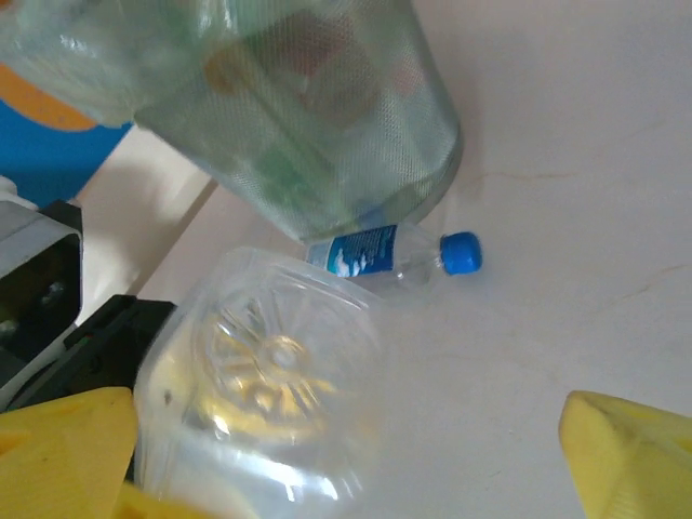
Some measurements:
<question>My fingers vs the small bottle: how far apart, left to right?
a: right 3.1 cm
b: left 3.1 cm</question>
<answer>a</answer>
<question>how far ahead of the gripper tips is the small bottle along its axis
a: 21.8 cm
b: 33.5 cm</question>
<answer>a</answer>
